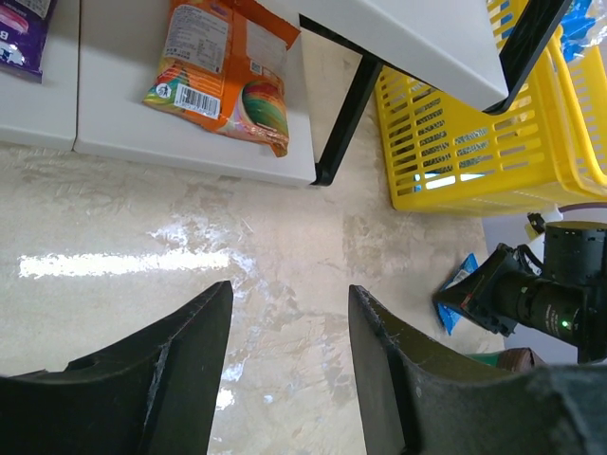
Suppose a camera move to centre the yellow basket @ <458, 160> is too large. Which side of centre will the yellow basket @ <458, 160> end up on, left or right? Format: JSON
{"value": "left"}
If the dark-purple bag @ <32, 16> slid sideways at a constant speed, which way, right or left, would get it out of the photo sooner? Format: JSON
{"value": "left"}
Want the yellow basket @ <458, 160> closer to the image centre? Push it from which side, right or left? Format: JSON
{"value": "right"}
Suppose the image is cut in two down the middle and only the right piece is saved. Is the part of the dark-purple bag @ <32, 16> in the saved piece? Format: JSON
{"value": "no"}
